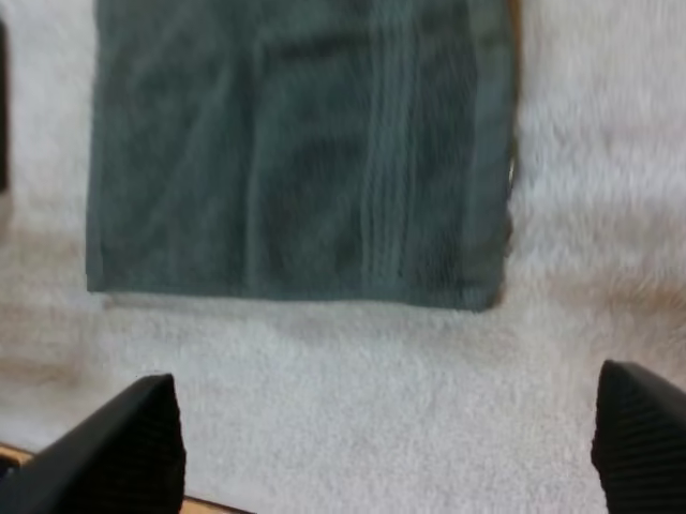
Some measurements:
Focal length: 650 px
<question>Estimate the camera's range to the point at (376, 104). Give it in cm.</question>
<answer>That's 32.7 centimeters.</answer>
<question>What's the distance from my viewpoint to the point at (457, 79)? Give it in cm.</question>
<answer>That's 30.8 centimeters.</answer>
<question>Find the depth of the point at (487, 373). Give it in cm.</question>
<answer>Somewhere near 29.7 centimeters.</answer>
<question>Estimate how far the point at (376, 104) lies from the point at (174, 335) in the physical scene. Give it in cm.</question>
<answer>About 18.7 centimeters apart.</answer>
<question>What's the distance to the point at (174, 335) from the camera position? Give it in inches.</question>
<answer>I'd estimate 15.7 inches.</answer>
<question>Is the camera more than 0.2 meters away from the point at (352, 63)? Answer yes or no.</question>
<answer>Yes.</answer>
